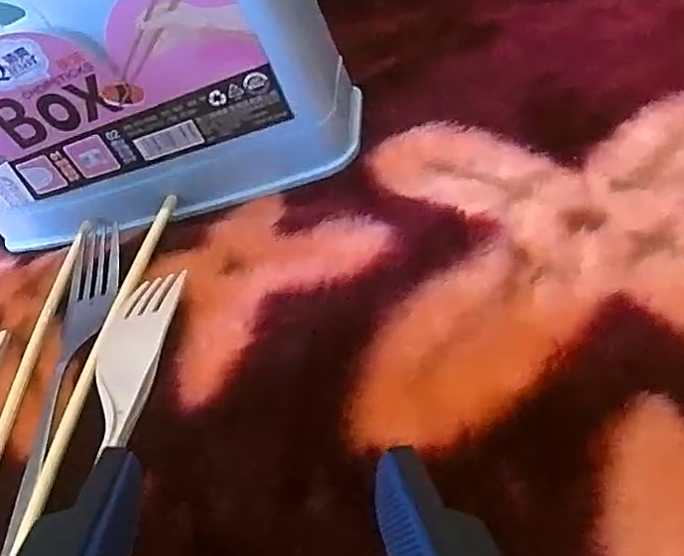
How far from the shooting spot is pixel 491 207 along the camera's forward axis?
0.188 meters

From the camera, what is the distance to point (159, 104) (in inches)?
8.14

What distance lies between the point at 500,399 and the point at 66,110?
0.594ft

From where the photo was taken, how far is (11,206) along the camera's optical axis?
25.2 cm

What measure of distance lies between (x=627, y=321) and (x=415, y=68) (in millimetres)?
166

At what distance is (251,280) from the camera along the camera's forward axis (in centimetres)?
19.6

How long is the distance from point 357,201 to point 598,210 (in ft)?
0.264

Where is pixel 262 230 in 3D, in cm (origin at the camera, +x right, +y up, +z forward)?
(-2.8, 1.7, 21.3)

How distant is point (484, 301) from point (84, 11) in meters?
0.156

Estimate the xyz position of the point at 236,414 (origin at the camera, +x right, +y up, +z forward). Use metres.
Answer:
(-0.028, -0.037, 0.160)

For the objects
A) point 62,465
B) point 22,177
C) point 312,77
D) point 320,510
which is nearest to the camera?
point 320,510

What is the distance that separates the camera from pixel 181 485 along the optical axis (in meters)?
0.149

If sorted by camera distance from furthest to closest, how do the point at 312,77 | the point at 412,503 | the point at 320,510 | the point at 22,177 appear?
the point at 22,177 > the point at 312,77 > the point at 320,510 > the point at 412,503

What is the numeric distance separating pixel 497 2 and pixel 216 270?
203 mm

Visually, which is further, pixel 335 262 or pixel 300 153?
pixel 300 153

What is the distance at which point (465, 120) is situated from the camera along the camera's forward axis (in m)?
0.225

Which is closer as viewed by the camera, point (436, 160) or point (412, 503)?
point (412, 503)

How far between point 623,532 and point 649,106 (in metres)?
0.158

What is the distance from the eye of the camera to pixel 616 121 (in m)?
0.201

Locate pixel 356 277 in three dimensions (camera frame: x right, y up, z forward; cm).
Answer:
(0.4, 0.0, 18.2)

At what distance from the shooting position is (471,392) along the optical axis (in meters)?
0.143

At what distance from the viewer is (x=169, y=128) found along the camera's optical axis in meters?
0.216

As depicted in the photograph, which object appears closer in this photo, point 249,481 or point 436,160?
point 249,481
